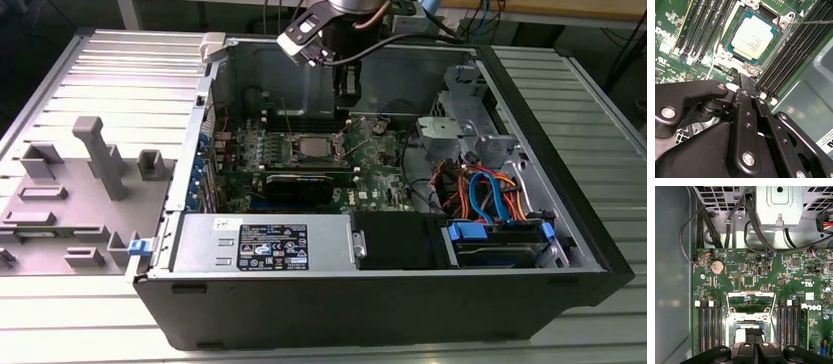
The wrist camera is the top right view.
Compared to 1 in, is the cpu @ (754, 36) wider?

Yes.

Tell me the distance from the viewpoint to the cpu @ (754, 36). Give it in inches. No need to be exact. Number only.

8

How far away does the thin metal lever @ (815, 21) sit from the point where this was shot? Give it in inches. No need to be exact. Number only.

6

